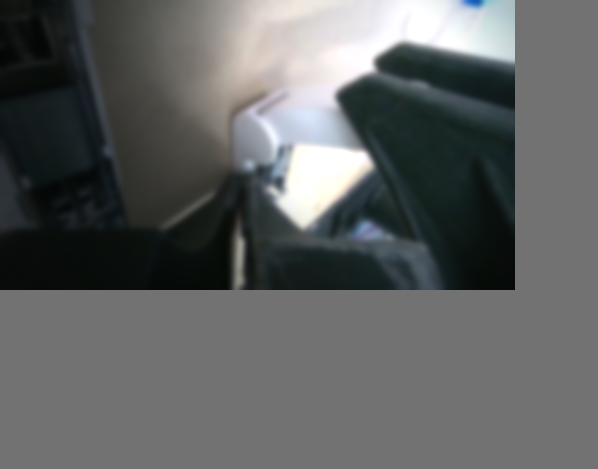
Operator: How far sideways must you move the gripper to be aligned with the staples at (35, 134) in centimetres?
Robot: 3.3 cm to the left
